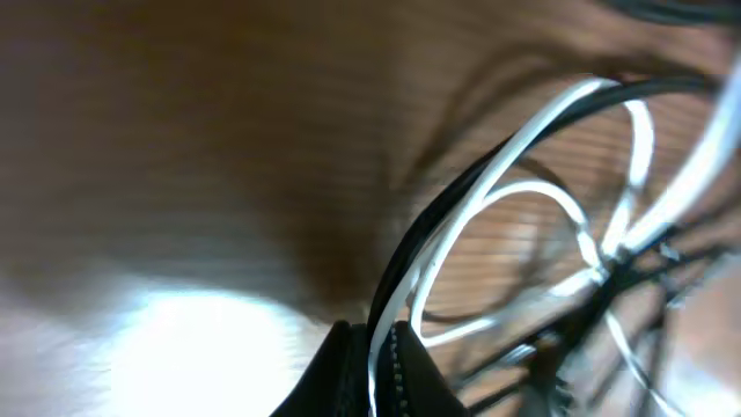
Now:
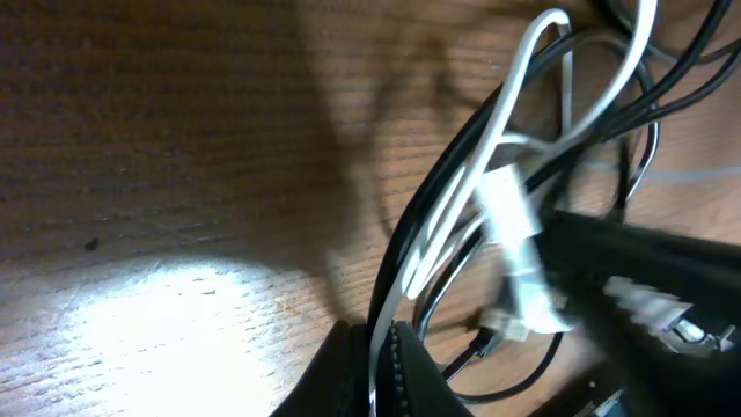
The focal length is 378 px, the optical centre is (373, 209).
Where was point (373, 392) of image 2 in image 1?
moved
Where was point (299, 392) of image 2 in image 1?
on the gripper
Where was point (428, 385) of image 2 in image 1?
on the gripper
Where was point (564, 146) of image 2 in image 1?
[694, 242]
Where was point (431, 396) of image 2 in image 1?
on the gripper
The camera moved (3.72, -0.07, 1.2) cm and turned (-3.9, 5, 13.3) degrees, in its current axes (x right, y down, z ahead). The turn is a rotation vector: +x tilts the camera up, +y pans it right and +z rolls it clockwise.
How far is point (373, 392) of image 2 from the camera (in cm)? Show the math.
Match in image 1: it moved, so can't triangulate
Depth by eye ≈ 7.9 cm
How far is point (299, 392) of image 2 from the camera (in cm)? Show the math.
Match in image 1: it moves with the camera, so can't triangulate
Depth by eye ≈ 6.2 cm
